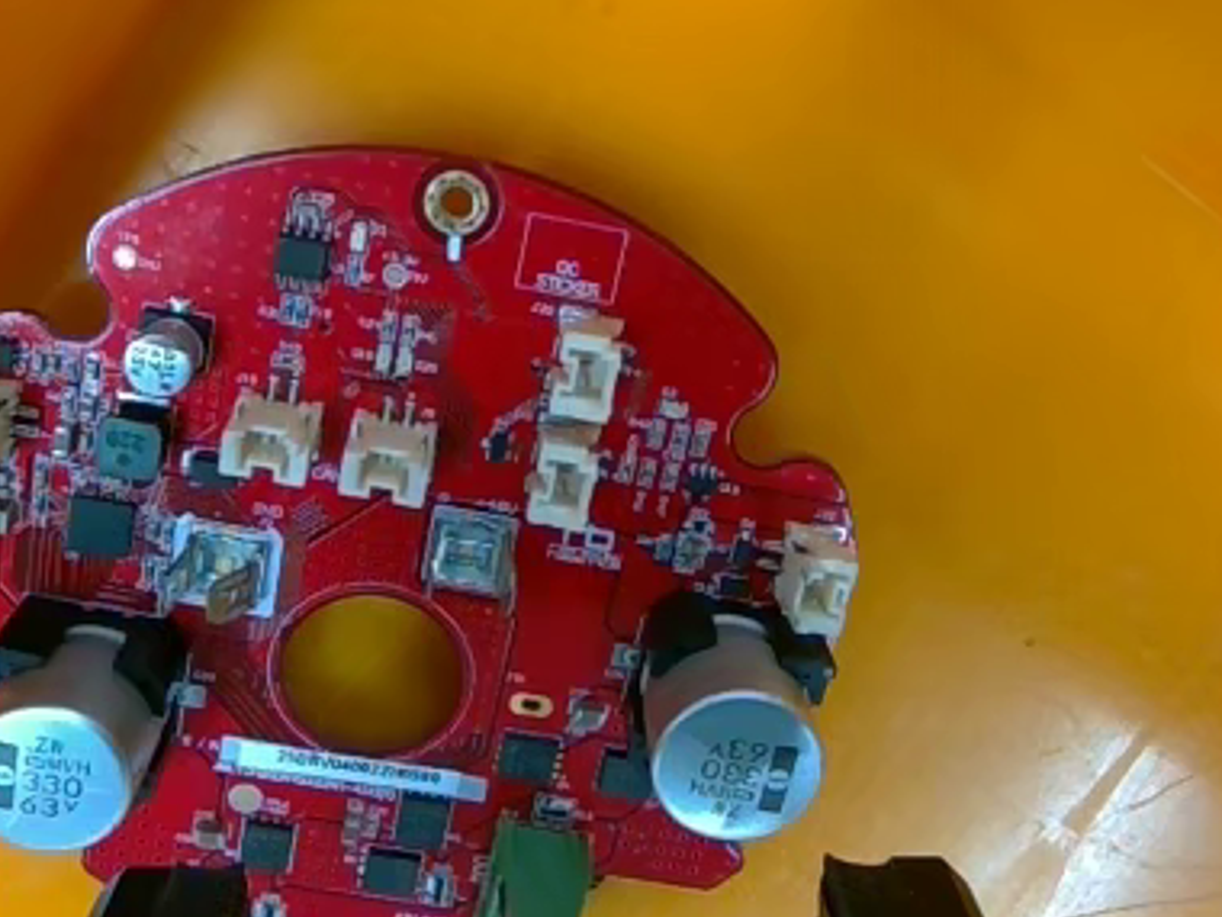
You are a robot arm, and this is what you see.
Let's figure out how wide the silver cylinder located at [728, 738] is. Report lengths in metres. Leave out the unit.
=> 0.014
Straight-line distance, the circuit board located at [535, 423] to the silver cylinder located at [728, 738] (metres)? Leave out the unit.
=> 0.034
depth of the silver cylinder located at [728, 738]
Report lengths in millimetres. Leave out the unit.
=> 113
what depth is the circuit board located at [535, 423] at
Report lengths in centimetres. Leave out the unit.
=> 12.1
